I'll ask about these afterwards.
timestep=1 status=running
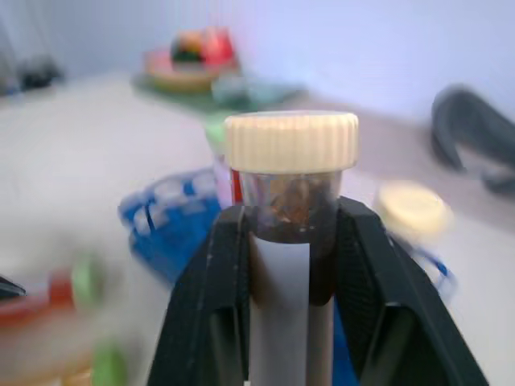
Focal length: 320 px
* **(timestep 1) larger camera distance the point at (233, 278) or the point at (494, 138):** The point at (494, 138)
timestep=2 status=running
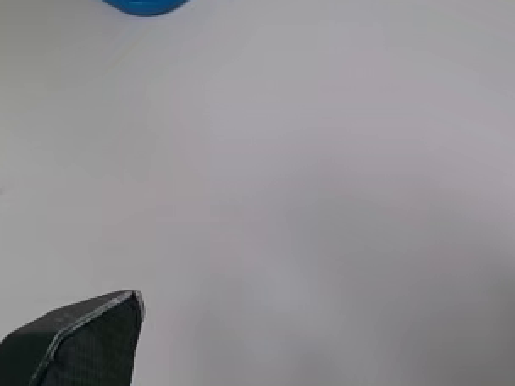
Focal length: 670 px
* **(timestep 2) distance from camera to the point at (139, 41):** 26.5 centimetres
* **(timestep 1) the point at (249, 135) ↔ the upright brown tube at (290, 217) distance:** 2.1 centimetres
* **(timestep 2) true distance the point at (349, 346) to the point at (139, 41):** 15.3 centimetres
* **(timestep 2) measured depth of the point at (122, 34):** 26.8 centimetres
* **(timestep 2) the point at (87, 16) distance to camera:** 27.4 centimetres
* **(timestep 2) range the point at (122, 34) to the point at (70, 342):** 21.0 centimetres
